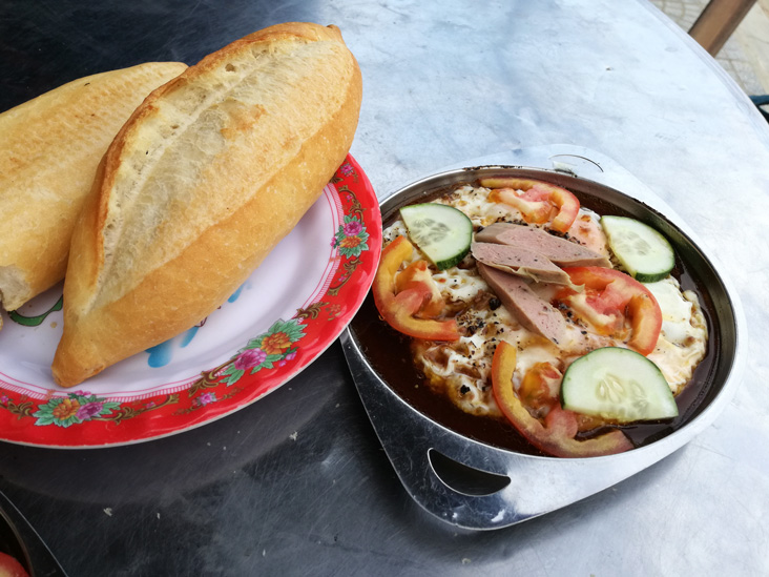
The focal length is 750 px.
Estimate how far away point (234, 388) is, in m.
0.298
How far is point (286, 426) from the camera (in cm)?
32.6
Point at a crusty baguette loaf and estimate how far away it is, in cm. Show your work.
Position in the image: (204, 190)
Endpoints: (56, 379), (336, 29)
Size in pixels = sqrt((336 - 56)^2 + (379 - 29)^2) = 448 px
True size ≈ 19.4 cm
Distance from the camera = focal length * true size / size in pixels = 750 * 19.4 / 448 = 32.5 cm
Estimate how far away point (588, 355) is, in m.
0.321
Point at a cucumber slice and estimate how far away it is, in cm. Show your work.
Position in the image: (617, 387)
Endpoints: (563, 377), (674, 399)
Size in pixels = sqrt((674 - 563)^2 + (399 - 377)^2) = 113 px
True size ≈ 4.8 cm
Distance from the camera = focal length * true size / size in pixels = 750 * 4.8 / 113 = 31.9 cm
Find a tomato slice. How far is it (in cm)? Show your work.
Position in the image: (554, 420)
Endpoints: (492, 376), (612, 454)
Size in pixels = sqrt((612 - 492)^2 + (454 - 376)^2) = 143 px
True size ≈ 5.9 cm
Distance from the camera = focal length * true size / size in pixels = 750 * 5.9 / 143 = 30.9 cm
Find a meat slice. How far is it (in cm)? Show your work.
Position in the image: (542, 245)
Endpoints: (477, 232), (610, 264)
Size in pixels = sqrt((610 - 477)^2 + (264 - 232)^2) = 137 px
True size ≈ 6.6 cm
Distance from the camera = focal length * true size / size in pixels = 750 * 6.6 / 137 = 36.1 cm
